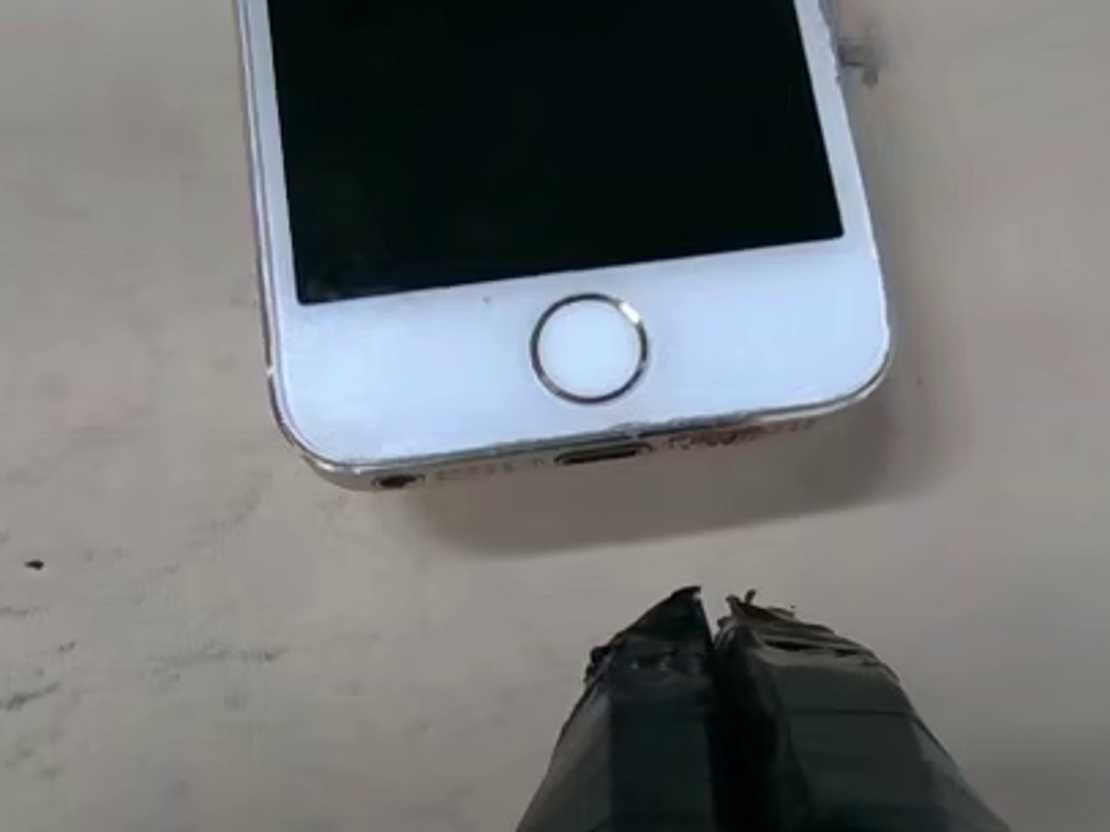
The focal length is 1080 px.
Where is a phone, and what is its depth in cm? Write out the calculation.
Pixel: (565, 222)
Edge pixels: (256, 204), (854, 151)
Size in pixels = sqrt((854 - 256)**2 + (204 - 151)**2) = 600 px
Physical size ~ 6.2 cm
Distance = focal length * physical size / size in pixels = 1080 * 6.2 / 600 = 11.2 cm
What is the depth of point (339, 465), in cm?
10.6
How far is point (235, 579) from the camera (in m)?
0.112
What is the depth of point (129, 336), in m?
0.113
